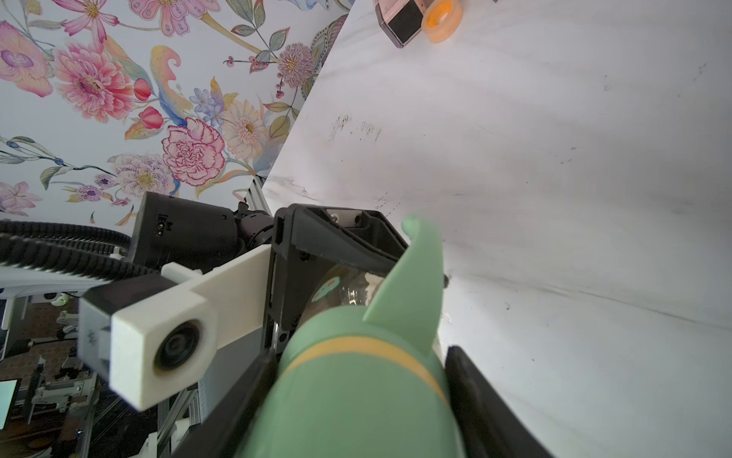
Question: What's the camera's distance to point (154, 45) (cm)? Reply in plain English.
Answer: Looking through the camera, point (154, 45) is about 47.3cm away.

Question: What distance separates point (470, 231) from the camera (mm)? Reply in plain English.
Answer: The camera is separated from point (470, 231) by 280mm.

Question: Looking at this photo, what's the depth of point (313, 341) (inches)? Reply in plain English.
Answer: Seen from the camera, point (313, 341) lies at a depth of 3.2in.

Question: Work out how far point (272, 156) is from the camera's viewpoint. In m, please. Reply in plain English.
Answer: Along the camera's viewing axis, point (272, 156) is 0.706m out.

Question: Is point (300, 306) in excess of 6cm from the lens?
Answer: Yes.

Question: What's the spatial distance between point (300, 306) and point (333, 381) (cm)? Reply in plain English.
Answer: In the real scene, point (300, 306) and point (333, 381) are separated by 9.2cm, point to point.

